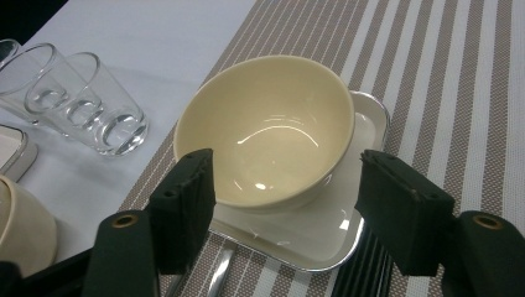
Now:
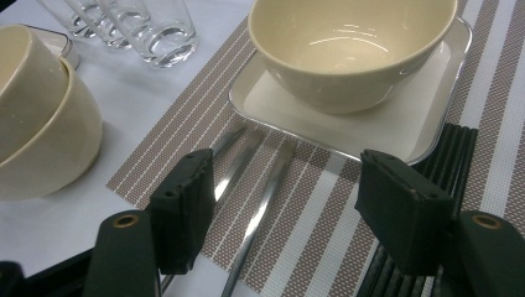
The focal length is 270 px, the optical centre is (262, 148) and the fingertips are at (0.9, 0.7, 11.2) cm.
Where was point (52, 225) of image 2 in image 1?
out of view
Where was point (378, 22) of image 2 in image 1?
[302, 112]
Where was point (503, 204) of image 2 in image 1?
out of view
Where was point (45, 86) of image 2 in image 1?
out of view
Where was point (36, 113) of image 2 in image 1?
out of view
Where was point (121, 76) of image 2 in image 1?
[78, 167]
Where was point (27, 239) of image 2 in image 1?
out of view
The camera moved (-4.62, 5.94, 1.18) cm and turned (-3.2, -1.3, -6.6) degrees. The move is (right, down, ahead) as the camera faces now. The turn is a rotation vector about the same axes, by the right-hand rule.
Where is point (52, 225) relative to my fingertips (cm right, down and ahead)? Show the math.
Match in image 1: out of view, so can't triangulate
Depth ≈ 21.1 cm
Right of the camera ≈ -16.6 cm
Down from the camera ≈ 6.1 cm
Offset = (right, down, depth) - fingertips = (-16.6, 6.1, 21.1) - (0.9, 0.7, 11.2) = (-17.5, 5.4, 9.9) cm
Between the fingers? no
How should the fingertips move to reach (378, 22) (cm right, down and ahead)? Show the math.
Match in image 1: (302, 112)
Lens distortion: small
With the camera's turn undone = (302, 112) rotated by (3.2, 1.3, 6.6) degrees = (313, 102)
Disparity in y = 102 - 22 = 80 px
Pixels from centre = 102 - 148 = -46 px
Depth = (focal length * move down - pixels from centre * move ahead) / disparity = (270 * 5.94 - (-46) * 1.18) / 80 = (1603.8 - (-54.28)) / 80 = 1658.08 / 80 = 20.7 cm
Right of the camera = (x - centre x) * depth / focal length = (378 - 262) * 20.7 / 270 = 8.9 cm
Down from the camera = (y - centre y) * depth / focal length = (22 - 148) * 20.7 / 270 = -9.7 cm
Offset = (right, down, depth) - fingertips = (8.9, -9.7, 20.7) - (0.9, 0.7, 11.2) = (8.0, -10.4, 9.5) cm
Between the fingers? no
